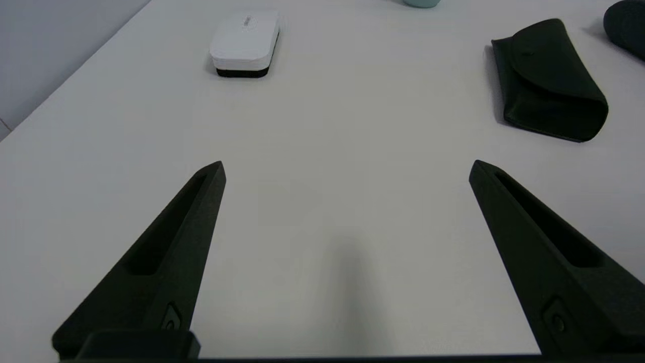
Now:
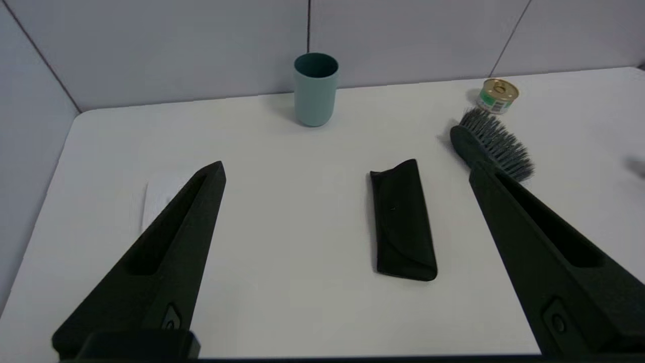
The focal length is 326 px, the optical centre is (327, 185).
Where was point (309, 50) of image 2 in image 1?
out of view
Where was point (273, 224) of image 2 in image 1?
[365, 67]
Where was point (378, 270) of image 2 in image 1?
[505, 119]
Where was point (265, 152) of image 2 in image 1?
[362, 18]
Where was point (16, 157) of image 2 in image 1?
out of view
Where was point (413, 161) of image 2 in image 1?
[555, 20]
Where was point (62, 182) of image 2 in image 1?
[147, 16]
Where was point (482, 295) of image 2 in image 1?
out of view
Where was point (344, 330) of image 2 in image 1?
[454, 167]
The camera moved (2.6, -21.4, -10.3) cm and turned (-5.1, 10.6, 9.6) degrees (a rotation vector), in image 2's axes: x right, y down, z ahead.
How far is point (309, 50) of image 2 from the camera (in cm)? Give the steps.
Same point in image 1: out of view, so can't triangulate
Depth ≈ 56.9 cm
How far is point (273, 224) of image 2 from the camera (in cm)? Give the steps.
Same point in image 1: (365, 67)
Lens distortion: small
With the camera's turn undone = (365, 67) rotated by (5.1, -10.6, -9.6) degrees = (281, 33)
Parallax in y = 33 − 224 = -191 px
Pixels from centre = 33 − 185 = -152 px
Depth = (focal length × move down − pixels from centre × move ahead) / parallax = (326 × (-21.4) − (-152) × (-10.3)) / (-191) = (-6976.4 − 1565.6) / (-191) = -8542 / (-191) = 44.7 cm
